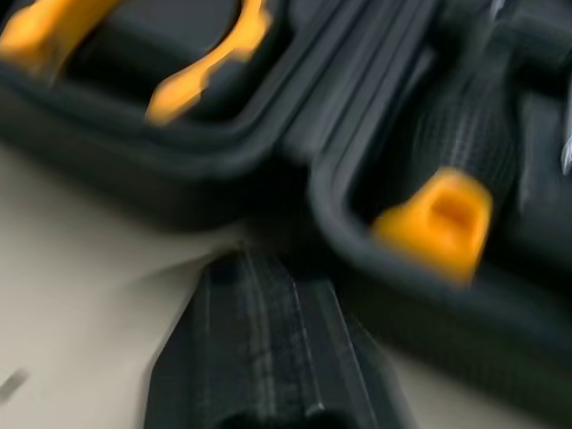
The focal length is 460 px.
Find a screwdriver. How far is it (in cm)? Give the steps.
Position in the image: (458, 173)
Endpoints: (410, 124), (516, 171)
Apparent size = sqrt((516 - 410)**2 + (171 - 124)**2) = 116 px
Real size ~ 2.4 cm
Distance = focal length * real size / apparent size = 460 * 2.4 / 116 = 9.5 cm
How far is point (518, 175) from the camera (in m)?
0.10
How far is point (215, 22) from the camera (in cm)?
10.4
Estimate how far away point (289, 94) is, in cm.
9.0
